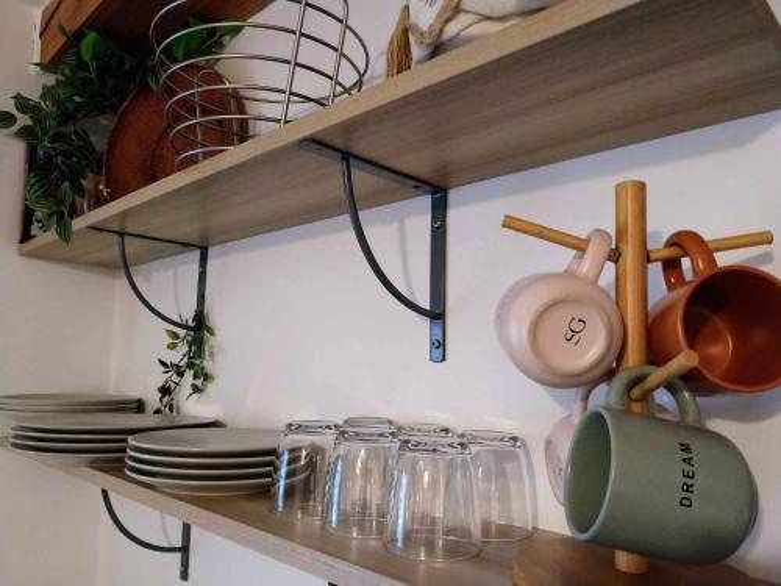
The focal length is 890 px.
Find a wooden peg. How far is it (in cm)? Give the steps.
Pixel: (631, 307)
Opposite edges: (631, 182), (634, 572)
Apparent span = √((634 − 631)² + (572 − 182)²) = 390 px
Physical span ≈ 27.7 cm
Distance = focal length × physical span / apparent span = 890 × 27.7 / 390 = 63.2 cm
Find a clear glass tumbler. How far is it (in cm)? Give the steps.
Pixel: (433, 502)
Opposite edges: (433, 439), (433, 560)
Apparent span = 560 − 439 = 121 px
Physical span ≈ 9.8 cm
Distance = focal length × physical span / apparent span = 890 × 9.8 / 121 = 72.1 cm
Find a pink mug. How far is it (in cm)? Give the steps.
Pixel: (563, 321)
Opposite edges: (536, 380), (603, 230)
Apparent span = √((603 − 536)² + (380 − 230)²) = 164 px
Physical span ≈ 11.5 cm
Distance = focal length × physical span / apparent span = 890 × 11.5 / 164 = 62.4 cm
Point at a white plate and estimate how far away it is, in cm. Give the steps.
Pixel: (110, 422)
Opposite edges: (17, 424), (216, 421)
Apparent span = √((216 − 17)² + (424 − 421)²) = 199 px
Physical span ≈ 23.9 cm
Distance = focal length × physical span / apparent span = 890 × 23.9 / 199 = 106.9 cm
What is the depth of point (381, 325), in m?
0.954
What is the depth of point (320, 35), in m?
1.118
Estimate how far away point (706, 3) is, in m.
0.555
